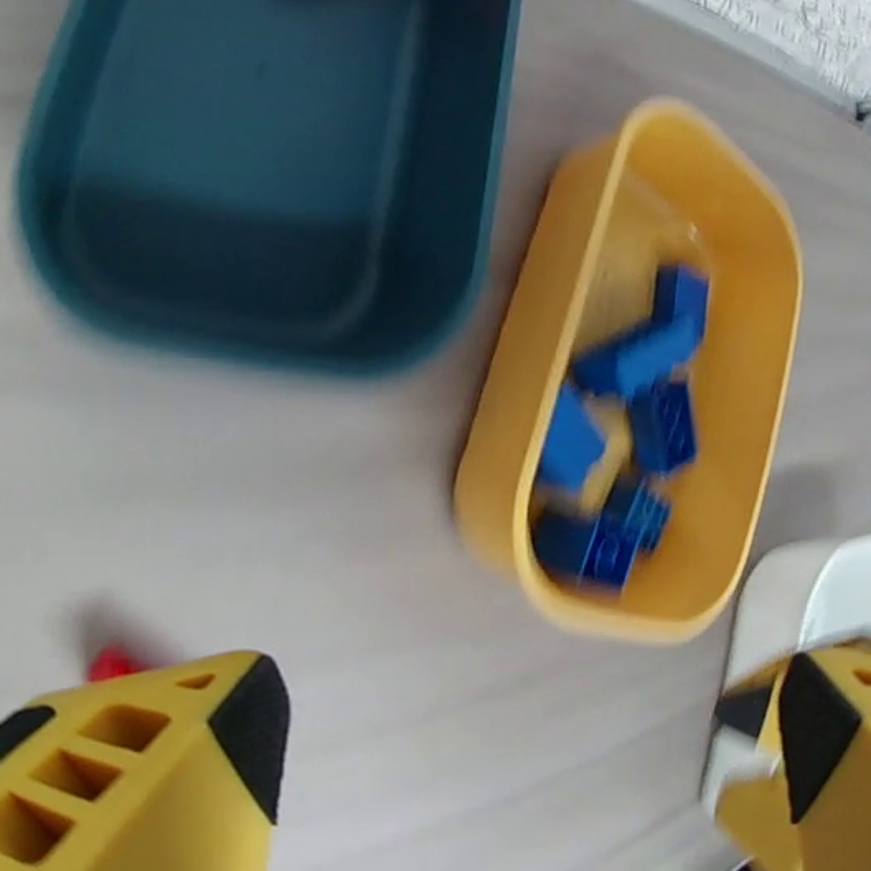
(1) From the wrist camera's view, if the gripper slides left, is it moving away from or toward the blue brick at <624, 365>?
Solution: Away from
(2) If the camera wanted to lean toward the yellow bin at <665, 190>, which way would it lean, left or right?
Solution: Right
(3) If the gripper moved sideways into the blue brick at <624, 365>, which side of the gripper, left or right, would lead into the contact, as the camera sees it?
Solution: Right
